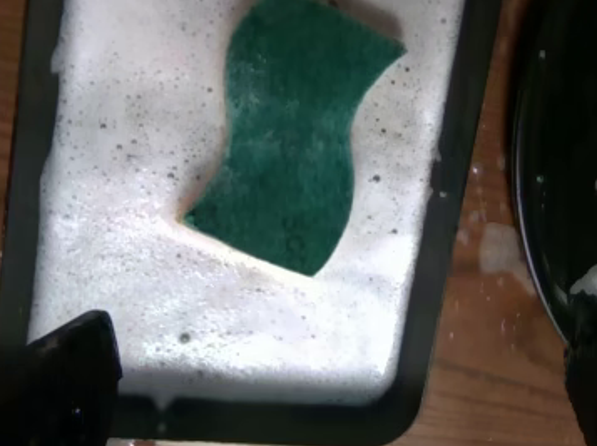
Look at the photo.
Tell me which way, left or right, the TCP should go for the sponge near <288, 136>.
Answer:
Left.
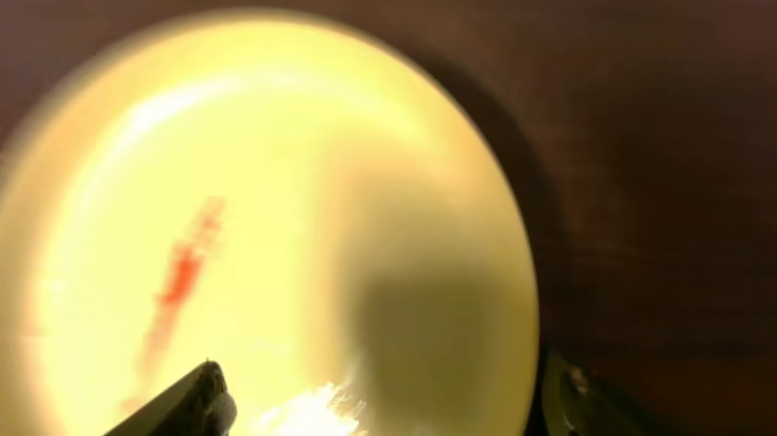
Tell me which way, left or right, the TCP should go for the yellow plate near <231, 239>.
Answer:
Left.
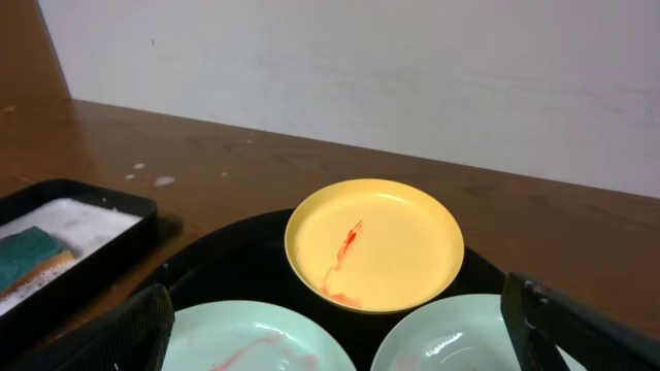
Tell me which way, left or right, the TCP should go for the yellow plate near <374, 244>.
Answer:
Right.
